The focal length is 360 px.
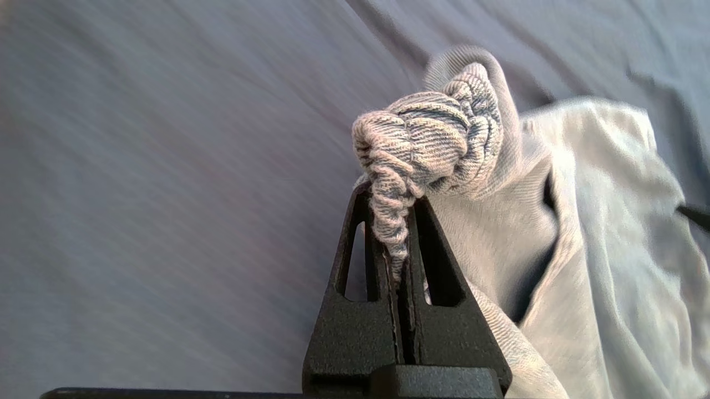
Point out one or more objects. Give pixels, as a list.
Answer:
- gathered elastic [426, 150]

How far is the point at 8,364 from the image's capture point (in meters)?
0.158

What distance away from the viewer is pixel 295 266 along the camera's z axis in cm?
20.9

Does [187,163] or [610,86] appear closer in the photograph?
[187,163]

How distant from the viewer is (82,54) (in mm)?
193

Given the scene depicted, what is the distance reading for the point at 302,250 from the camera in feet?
0.698

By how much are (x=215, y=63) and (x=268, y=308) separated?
5.76 inches

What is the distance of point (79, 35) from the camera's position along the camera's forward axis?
19.2cm

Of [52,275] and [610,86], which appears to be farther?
[610,86]

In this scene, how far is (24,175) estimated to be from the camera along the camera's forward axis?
173 millimetres

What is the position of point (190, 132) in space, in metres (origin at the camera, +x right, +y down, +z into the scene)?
(-0.095, -0.041, 0.205)

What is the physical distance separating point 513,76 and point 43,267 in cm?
36.1

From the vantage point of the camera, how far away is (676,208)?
318 millimetres

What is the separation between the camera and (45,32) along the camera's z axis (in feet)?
0.611

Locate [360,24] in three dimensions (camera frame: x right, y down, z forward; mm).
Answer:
(2, -123, 246)

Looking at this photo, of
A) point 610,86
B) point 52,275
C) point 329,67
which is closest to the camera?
point 52,275

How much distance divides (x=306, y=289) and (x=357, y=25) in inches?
6.99

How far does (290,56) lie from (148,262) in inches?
5.76
